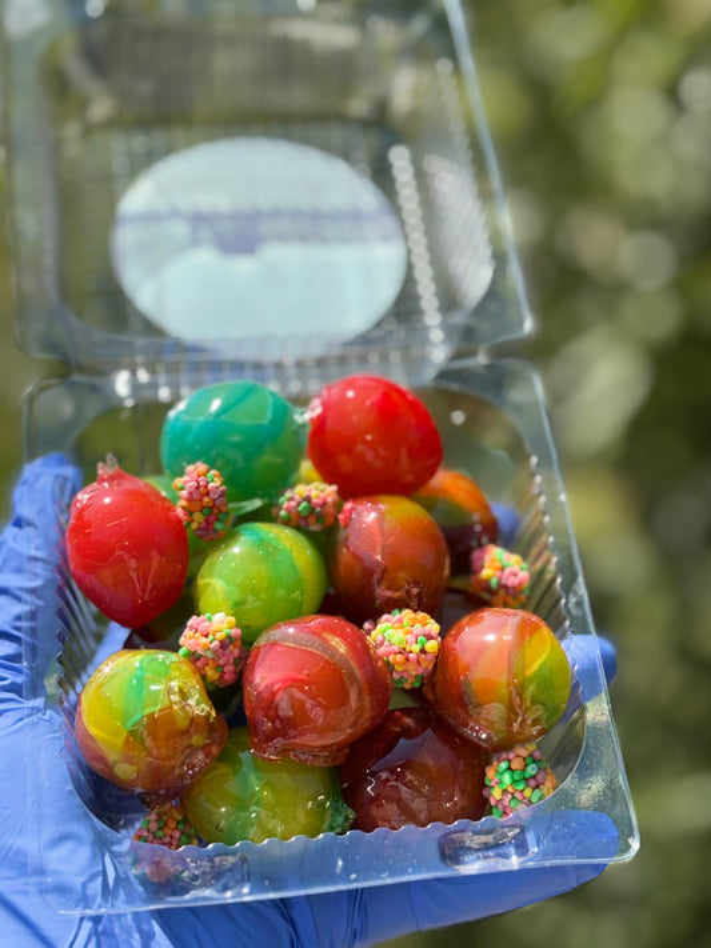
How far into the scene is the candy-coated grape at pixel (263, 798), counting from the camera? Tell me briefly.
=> The candy-coated grape at pixel (263, 798) is at a depth of 13 inches.
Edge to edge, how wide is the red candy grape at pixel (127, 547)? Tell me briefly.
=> Edge to edge, the red candy grape at pixel (127, 547) spans 1 inch.
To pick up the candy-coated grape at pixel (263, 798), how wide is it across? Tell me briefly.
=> Measured across, the candy-coated grape at pixel (263, 798) comes to 1 inch.
